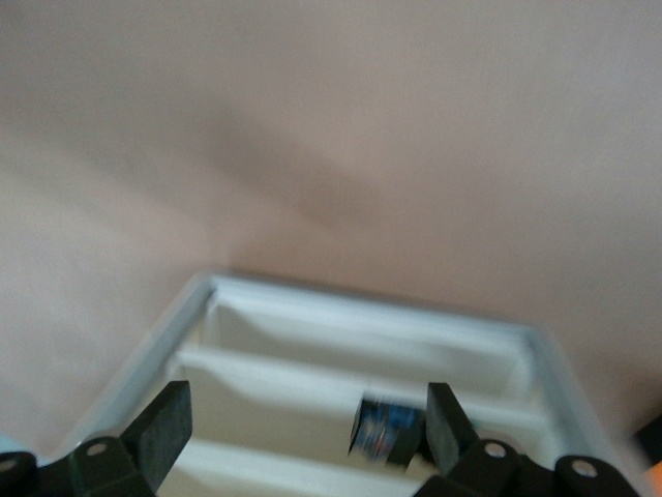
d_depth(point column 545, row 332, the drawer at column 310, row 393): 5.7 centimetres.
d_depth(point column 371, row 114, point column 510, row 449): 16.0 centimetres.
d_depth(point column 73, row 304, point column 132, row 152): 9.1 centimetres.
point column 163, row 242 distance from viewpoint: 34.4 centimetres.
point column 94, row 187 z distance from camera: 32.9 centimetres.
